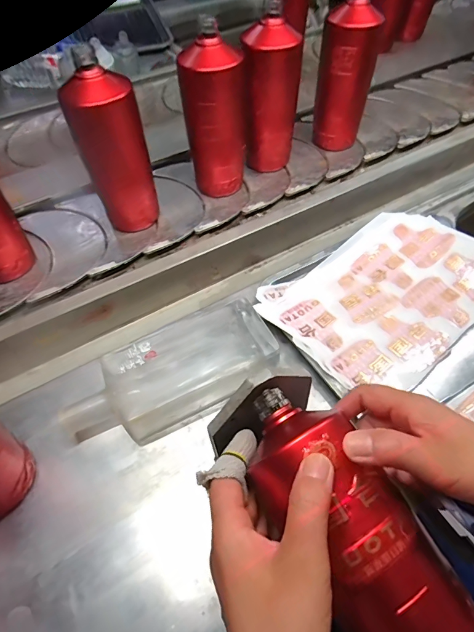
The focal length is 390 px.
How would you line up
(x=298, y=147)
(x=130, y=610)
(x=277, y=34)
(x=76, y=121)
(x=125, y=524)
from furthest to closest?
(x=298, y=147)
(x=277, y=34)
(x=76, y=121)
(x=125, y=524)
(x=130, y=610)

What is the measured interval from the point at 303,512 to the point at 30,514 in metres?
0.291

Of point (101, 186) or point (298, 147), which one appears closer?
point (101, 186)

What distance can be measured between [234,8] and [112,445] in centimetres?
132.4

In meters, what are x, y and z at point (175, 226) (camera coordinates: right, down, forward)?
(-0.089, -0.130, 0.557)

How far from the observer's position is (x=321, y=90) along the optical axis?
615 mm

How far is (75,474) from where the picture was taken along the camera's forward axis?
1.266 ft

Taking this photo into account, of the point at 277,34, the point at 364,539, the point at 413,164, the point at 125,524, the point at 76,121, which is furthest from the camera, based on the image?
the point at 413,164

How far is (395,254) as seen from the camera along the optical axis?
0.533 meters

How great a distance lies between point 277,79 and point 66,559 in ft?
2.008

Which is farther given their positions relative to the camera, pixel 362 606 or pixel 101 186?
pixel 101 186

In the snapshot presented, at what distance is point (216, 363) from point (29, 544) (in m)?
0.236

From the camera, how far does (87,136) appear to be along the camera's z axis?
447 mm

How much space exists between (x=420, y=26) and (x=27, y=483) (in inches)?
46.51

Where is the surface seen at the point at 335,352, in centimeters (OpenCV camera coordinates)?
(11.2, 4.2, 43.7)

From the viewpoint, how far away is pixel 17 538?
352 millimetres

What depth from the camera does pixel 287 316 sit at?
18.10 inches

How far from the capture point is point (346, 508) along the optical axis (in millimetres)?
227

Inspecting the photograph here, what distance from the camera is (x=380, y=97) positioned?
764mm

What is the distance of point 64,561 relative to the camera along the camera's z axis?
0.341 meters

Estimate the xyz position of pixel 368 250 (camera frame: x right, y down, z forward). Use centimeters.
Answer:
(18.2, -9.0, 53.4)

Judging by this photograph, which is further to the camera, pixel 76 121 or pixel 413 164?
pixel 413 164

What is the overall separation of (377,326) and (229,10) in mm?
1202
